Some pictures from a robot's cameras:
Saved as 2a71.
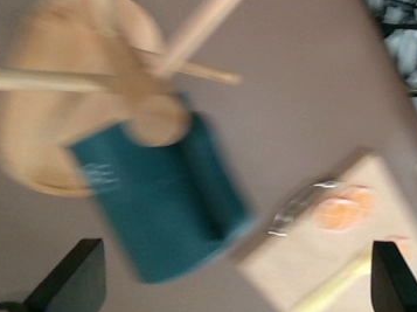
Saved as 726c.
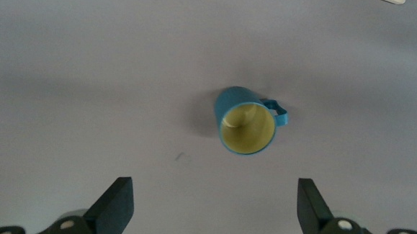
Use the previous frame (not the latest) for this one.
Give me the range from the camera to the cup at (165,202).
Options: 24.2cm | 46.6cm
24.2cm
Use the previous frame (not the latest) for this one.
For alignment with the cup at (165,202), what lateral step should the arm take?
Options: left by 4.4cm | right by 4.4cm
left by 4.4cm
